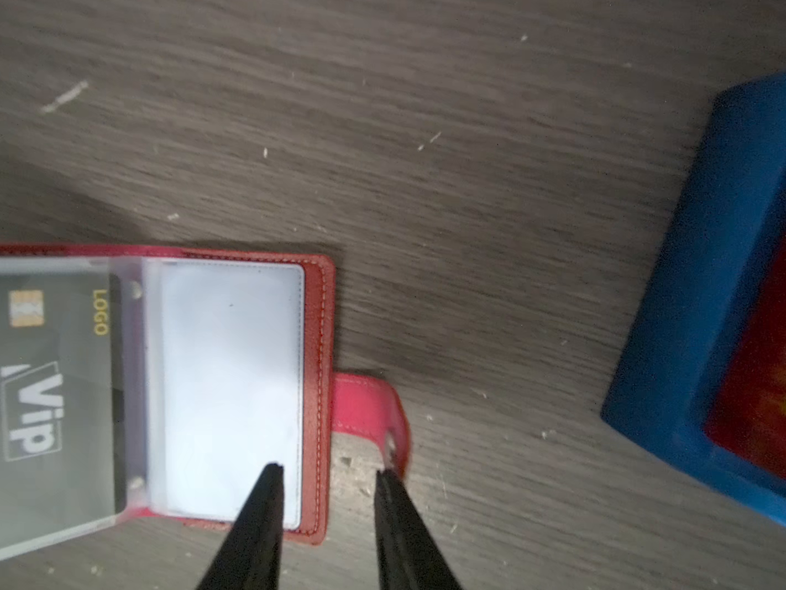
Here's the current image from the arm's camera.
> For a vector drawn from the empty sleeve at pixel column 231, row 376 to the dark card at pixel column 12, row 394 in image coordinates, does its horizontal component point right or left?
left
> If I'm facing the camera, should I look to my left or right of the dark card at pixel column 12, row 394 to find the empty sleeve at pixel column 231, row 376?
left
